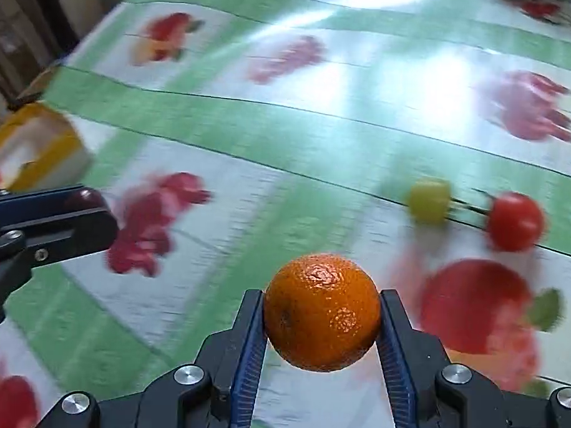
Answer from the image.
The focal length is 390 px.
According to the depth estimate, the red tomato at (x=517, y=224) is 16.2 cm from the camera.
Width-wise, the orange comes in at 3.3 cm.
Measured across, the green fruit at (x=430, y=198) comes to 2.3 cm.
